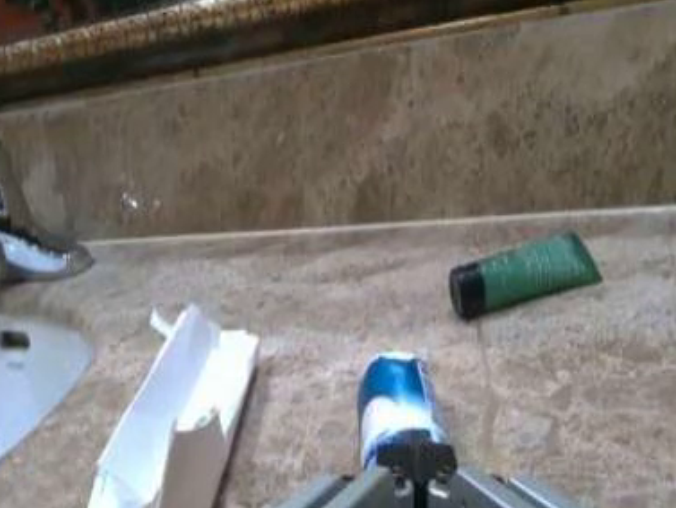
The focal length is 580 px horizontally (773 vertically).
Input: The surface at 266,124 and the surface at 94,144: distance? In cm, please. Return JSON.
Output: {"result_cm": 21.2}
Input: Which is the more distant of the surface at 370,45 and the surface at 529,455? Return JSON.
Output: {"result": "surface at 370,45"}
Input: Range to the surface at 94,144? In cm, please. Return JSON.
Output: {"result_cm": 65.7}
Input: Given the surface at 246,51 and the surface at 599,460, return the one farther from the camera. Return JSON.
Output: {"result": "surface at 246,51"}
